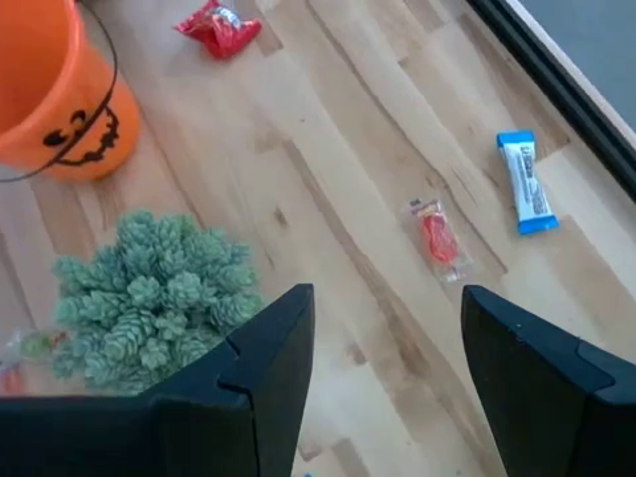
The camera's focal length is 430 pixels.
Query: What's the depth of the spot at pixel <501, 436> in this frame, in centimeters? A rough figure will do.
Result: Around 8 cm.
Query: Camera-to-spot at pixel <326, 371> range, in centimeters? A rough figure will do.
Result: Somewhere near 37 cm.
Query: How far is the spot at pixel <45, 322> from where the picture was taken, in centimeters? A rough figure will do.
Result: Depth: 44 cm.
